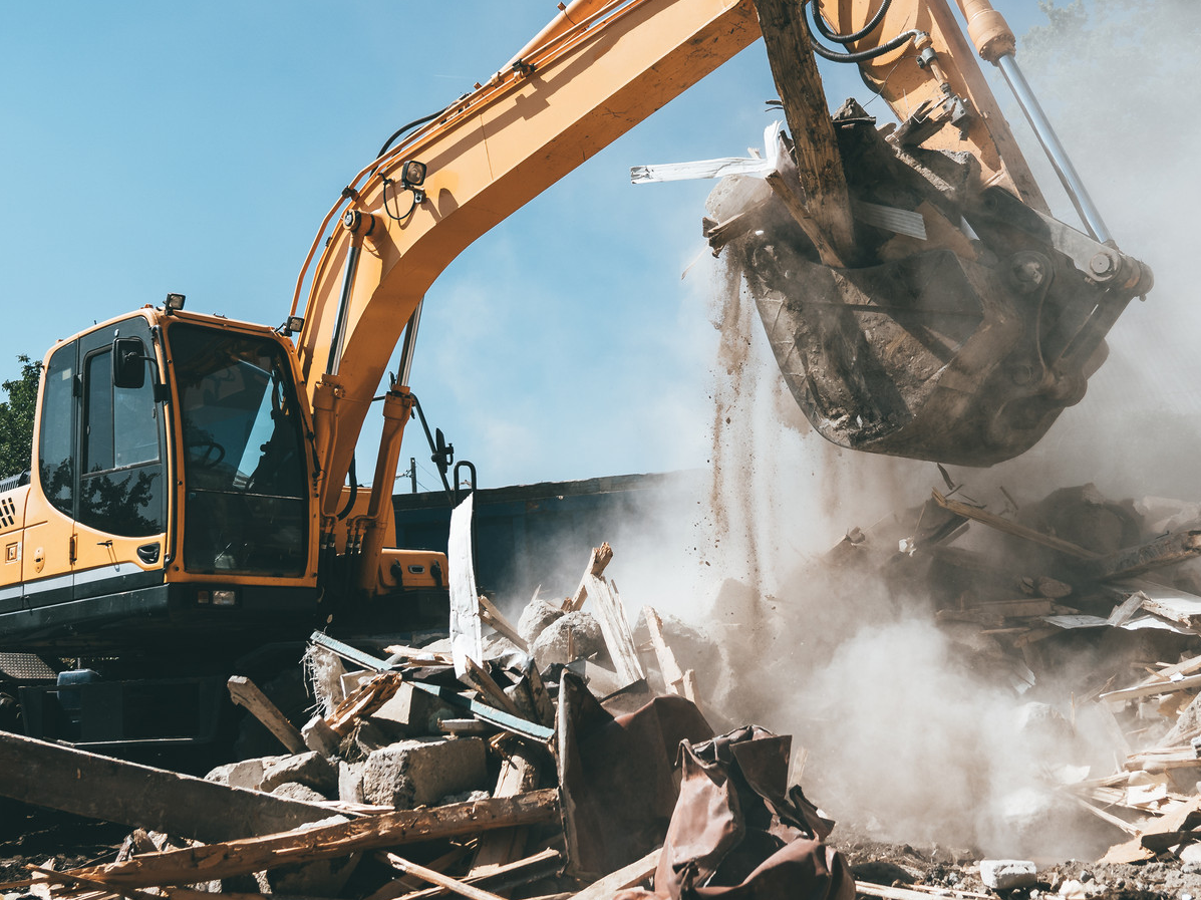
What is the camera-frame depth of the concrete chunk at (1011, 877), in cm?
372.9
